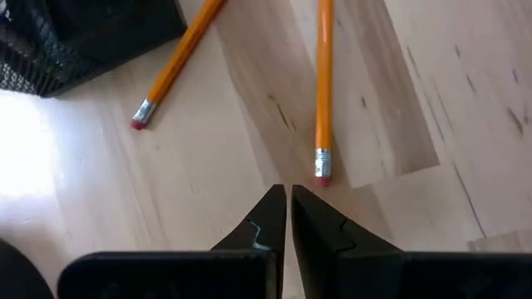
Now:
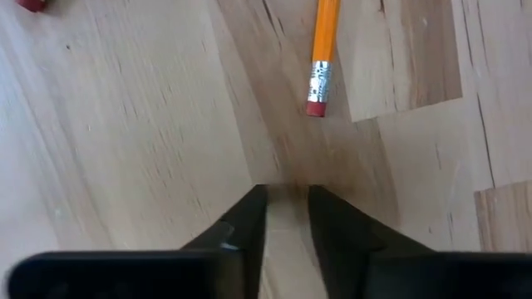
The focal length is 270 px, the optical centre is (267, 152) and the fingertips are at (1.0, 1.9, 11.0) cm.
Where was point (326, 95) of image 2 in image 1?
[329, 171]
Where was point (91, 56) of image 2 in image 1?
[171, 153]
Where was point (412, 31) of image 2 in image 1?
[390, 118]
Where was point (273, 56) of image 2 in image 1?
[288, 146]
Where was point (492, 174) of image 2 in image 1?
[481, 227]
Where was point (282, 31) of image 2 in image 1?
[294, 128]
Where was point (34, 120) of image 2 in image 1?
[135, 195]
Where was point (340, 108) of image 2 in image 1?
[341, 179]
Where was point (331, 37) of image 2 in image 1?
[327, 130]
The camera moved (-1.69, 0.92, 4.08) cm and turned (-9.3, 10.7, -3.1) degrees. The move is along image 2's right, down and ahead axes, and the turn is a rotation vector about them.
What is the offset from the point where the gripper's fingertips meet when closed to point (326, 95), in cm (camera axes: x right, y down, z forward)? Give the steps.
In image 1: (329, 171)
Lens distortion: small
Without the rotation = (329, 171) rotated by (9.3, -10.7, 3.1) degrees = (278, 129)
Parallax in x = 278 − 326 = -48 px
Pixels from centre = 278 − 267 = 11 px
Depth = (focal length × move right − pixels from centre × move ahead) ÷ parallax = (270 × (-1.69) − 11 × 4.08) ÷ (-48) = (-456.3 − 44.88) ÷ (-48) = -501.18 ÷ (-48) = 10.4 cm
Right of the camera = (x − centre x) × depth ÷ focal length = (326 − 267) × 10.4 ÷ 270 = 2.3 cm
Down from the camera = (y − centre y) × depth ÷ focal length = (95 − 152) × 10.4 ÷ 270 = -2.2 cm
Offset = (right, down, depth) − fingertips = (2.3, -2.2, 10.4) − (1.0, 1.9, 11.0) = (1.3, -4.1, -0.6) cm
If I closed now, would that point be between the fingertips? no
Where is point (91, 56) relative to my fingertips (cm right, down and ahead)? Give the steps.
In image 1: (171, 153)
Lens distortion: small
Without the rotation = (171, 153) rotated by (9.3, -10.7, 3.1) degrees = (109, 99)
Parallax in y = 99 − 56 = 43 px
Pixels from centre = 99 − 152 = -53 px
Depth = (focal length × move down − pixels from centre × move ahead) ÷ parallax = (270 × 0.92 − (-53) × 4.08) ÷ 43 = (248.4 − (-216.24)) ÷ 43 = 464.64 ÷ 43 = 10.8 cm
Right of the camera = (x − centre x) × depth ÷ focal length = (91 − 267) × 10.8 ÷ 270 = -7.0 cm
Down from the camera = (y − centre y) × depth ÷ focal length = (56 − 152) × 10.8 ÷ 270 = -3.8 cm
Offset = (right, down, depth) − fingertips = (-7.0, -3.8, 10.8) − (1.0, 1.9, 11.0) = (-8.0, -5.7, -0.2) cm
If I closed now, would that point be between the fingertips? no
